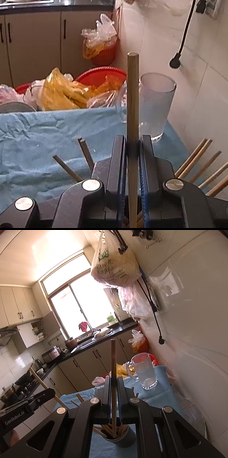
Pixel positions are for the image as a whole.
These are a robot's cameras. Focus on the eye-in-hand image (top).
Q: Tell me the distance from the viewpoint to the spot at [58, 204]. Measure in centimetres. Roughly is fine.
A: About 8 cm
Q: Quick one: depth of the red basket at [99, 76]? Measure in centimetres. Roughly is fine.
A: About 97 cm
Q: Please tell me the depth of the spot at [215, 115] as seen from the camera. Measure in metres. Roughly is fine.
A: About 0.55 m
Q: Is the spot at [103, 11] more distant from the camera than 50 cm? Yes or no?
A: Yes
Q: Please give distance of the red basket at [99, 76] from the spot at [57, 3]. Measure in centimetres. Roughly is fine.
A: About 66 cm
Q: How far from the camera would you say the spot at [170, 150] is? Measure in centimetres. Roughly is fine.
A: About 51 cm
